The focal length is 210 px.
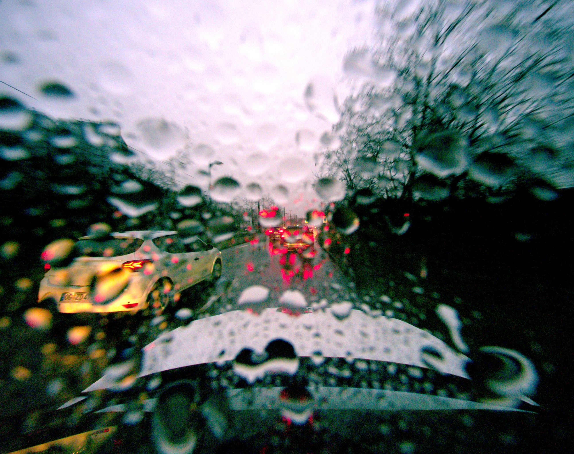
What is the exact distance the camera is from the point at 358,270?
655 cm

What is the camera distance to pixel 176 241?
13.7 ft

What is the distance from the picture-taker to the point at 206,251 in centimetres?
565

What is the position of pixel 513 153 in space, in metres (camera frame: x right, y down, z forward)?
(7.88, -2.52, 7.61)

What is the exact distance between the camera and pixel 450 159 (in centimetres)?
607

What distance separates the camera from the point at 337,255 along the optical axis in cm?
991

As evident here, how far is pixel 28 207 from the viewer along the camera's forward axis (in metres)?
28.8

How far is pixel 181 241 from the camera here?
4687mm

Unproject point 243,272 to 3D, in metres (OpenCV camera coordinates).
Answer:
(-1.58, 1.55, 7.14)

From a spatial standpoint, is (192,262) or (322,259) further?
(322,259)

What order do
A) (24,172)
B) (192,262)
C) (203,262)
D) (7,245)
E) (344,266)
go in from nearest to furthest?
(192,262) → (203,262) → (344,266) → (7,245) → (24,172)

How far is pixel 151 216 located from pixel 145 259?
45756mm

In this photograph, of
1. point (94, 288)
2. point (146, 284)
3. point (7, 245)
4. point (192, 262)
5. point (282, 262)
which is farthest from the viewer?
point (7, 245)

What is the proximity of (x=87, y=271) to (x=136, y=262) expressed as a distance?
54 cm

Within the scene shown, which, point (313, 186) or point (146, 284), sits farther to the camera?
point (313, 186)

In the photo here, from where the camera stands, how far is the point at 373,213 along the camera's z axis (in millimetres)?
22783

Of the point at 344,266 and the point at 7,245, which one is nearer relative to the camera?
the point at 344,266

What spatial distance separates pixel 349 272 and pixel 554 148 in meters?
6.82

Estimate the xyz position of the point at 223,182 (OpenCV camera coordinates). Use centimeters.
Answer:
(-667, -422, 2129)

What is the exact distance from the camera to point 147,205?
39855 millimetres

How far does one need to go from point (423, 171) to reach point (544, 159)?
217 inches

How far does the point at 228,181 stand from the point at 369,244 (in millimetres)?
14713

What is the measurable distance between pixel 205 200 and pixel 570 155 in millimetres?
42412
